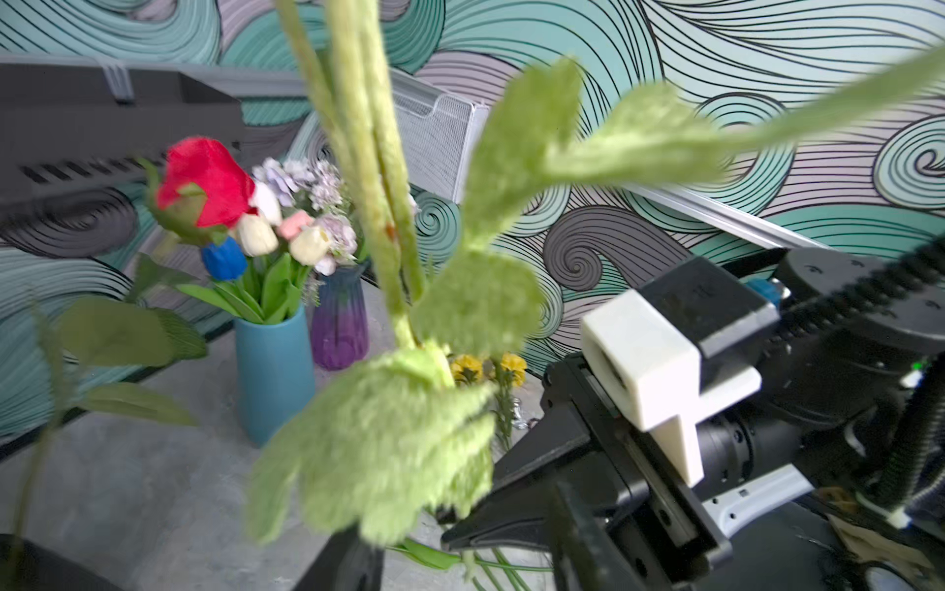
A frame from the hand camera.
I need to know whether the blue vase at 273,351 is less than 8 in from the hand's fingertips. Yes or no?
no
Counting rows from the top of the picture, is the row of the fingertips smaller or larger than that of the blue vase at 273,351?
larger
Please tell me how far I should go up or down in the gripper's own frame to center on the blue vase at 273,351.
5.4 in down
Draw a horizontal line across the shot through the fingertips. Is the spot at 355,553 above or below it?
below
